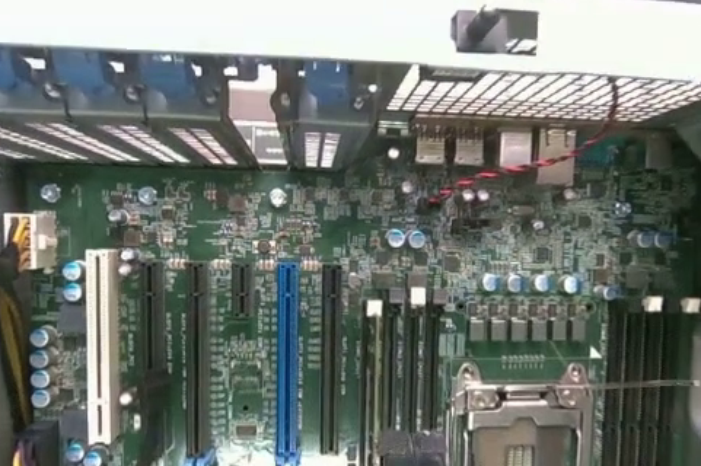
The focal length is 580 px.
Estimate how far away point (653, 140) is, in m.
0.266
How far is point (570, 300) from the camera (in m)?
0.292
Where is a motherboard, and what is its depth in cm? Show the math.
Position in the image: (293, 315)
Edge pixels: (32, 370), (607, 336)
Size in pixels = √((607 − 32)² + (370 − 336)²) = 576 px
Actual size ≈ 27.8 cm
Depth = focal length × actual size ÷ size in pixels = 580 × 27.8 ÷ 576 = 28.0 cm
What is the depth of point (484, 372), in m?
0.289
